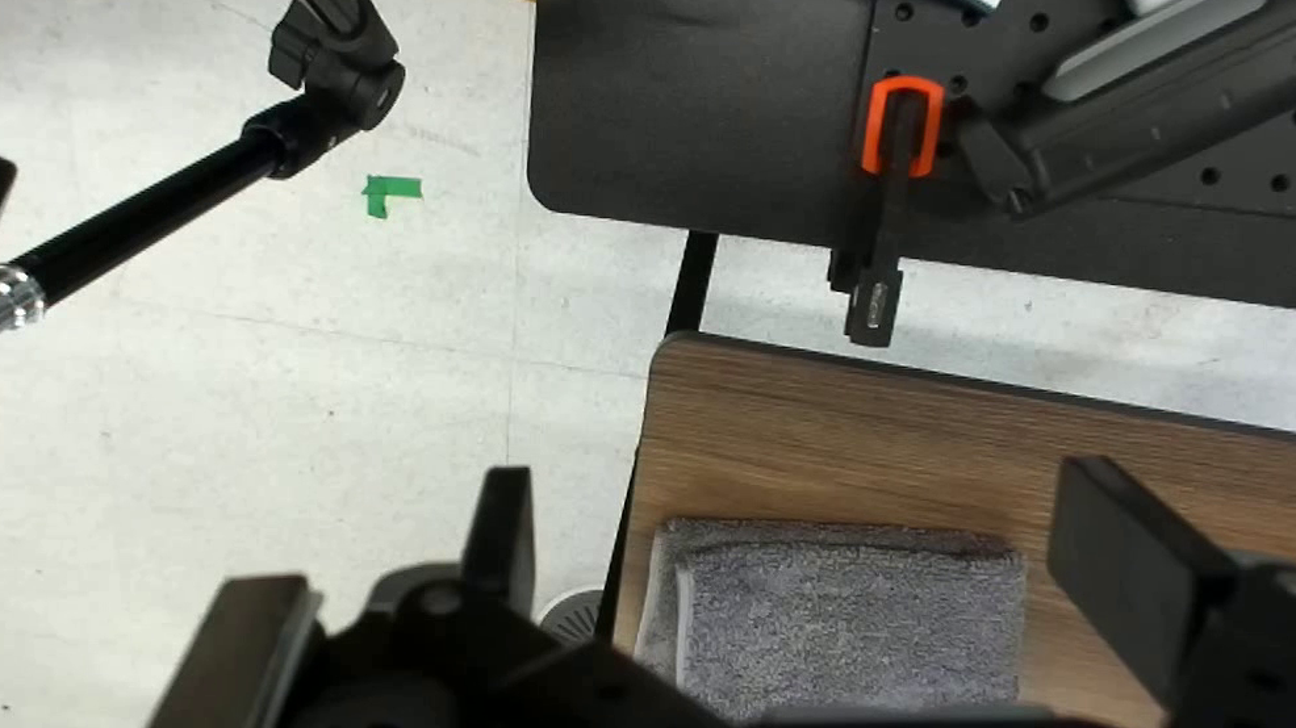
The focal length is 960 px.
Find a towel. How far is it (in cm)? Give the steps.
Pixel: (858, 616)
Edges: (641, 615), (1022, 630)
Size in pixels = √((1022 − 641)² + (630 − 615)²) = 381 px
Physical size ≈ 18.4 cm
Depth = focal length × physical size ÷ size in pixels = 960 × 18.4 ÷ 381 = 46.4 cm
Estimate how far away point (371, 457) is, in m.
1.386
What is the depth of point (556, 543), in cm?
137.5
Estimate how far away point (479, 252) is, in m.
1.231
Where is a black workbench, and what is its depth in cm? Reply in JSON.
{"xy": [701, 91], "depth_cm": 41.9}
